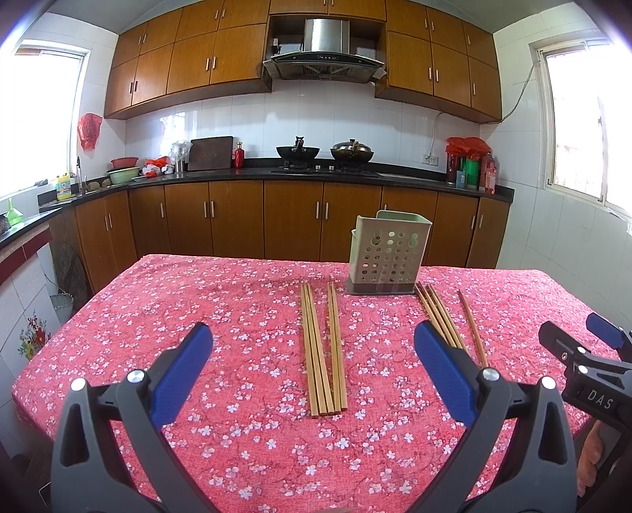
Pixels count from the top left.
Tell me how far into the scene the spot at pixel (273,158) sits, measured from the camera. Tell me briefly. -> Approximately 1.9 m.
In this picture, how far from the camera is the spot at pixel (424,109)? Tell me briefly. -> Roughly 1.7 m from the viewpoint.
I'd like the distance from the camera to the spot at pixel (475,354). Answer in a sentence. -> The spot at pixel (475,354) sits about 0.3 m away.
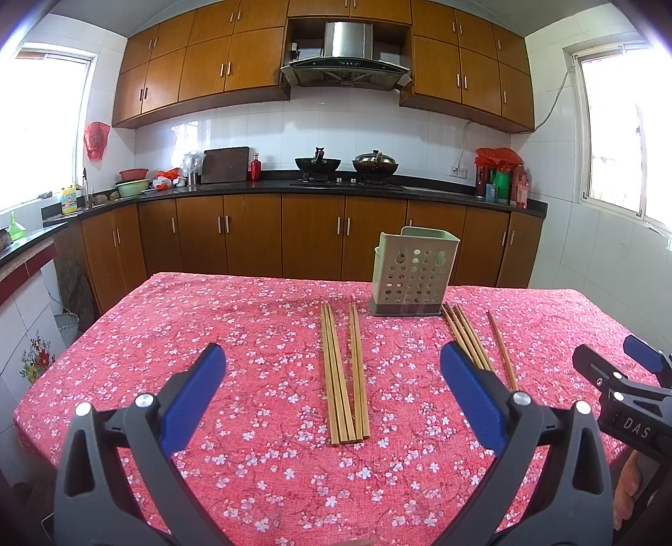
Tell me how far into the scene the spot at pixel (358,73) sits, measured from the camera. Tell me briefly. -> Approximately 1.3 m.
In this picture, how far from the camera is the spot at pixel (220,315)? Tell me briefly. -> Roughly 0.4 m from the viewpoint.
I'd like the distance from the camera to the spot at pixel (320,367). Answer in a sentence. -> The spot at pixel (320,367) sits about 0.3 m away.
